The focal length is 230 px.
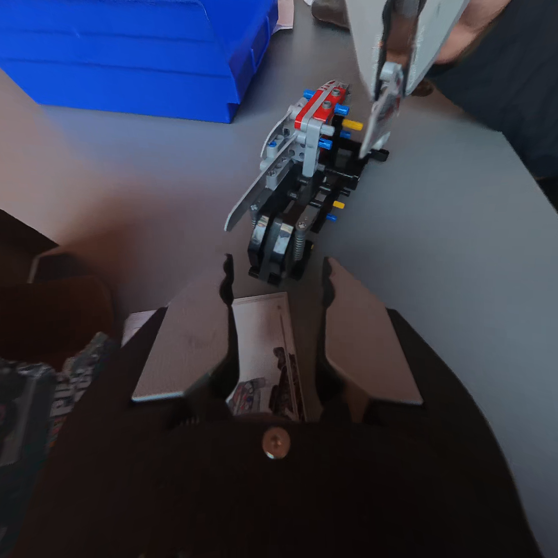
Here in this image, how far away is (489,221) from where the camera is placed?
213mm

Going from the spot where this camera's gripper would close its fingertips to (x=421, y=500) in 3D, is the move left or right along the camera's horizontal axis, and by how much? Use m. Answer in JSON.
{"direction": "right", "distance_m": 0.026}

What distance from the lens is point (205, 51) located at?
210 mm

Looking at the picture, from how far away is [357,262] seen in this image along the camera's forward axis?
201 millimetres

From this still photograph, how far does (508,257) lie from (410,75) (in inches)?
6.84

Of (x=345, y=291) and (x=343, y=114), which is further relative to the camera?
(x=343, y=114)

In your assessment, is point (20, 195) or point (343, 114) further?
point (20, 195)

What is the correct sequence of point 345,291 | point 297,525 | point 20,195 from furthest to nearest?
point 20,195 > point 345,291 > point 297,525

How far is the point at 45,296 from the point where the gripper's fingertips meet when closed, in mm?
183

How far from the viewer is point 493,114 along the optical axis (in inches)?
9.50

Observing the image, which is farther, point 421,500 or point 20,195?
point 20,195

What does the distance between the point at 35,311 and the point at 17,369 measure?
0.330 feet

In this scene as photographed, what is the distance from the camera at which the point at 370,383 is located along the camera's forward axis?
0.065 metres

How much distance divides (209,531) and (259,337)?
0.137 metres

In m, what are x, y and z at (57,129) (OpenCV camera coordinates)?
(-0.271, -0.183, 0.286)

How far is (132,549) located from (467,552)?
53 mm

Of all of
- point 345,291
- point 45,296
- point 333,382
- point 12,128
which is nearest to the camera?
point 333,382

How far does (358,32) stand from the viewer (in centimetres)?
12.5

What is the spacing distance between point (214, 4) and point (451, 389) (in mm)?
502

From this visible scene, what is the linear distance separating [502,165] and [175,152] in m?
0.347

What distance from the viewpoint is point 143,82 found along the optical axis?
0.250m

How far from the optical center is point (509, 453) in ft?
0.471

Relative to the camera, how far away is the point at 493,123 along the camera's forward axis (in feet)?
0.826

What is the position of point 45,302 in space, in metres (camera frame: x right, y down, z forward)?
(-0.178, 0.018, 0.179)

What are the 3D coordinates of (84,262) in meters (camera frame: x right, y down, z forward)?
(-0.173, -0.015, 0.208)

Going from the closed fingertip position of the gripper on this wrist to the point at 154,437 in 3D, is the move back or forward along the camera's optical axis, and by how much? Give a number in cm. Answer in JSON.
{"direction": "back", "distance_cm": 9.8}

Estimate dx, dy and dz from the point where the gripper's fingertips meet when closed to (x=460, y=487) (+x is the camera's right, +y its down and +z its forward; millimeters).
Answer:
(35, 55, -107)
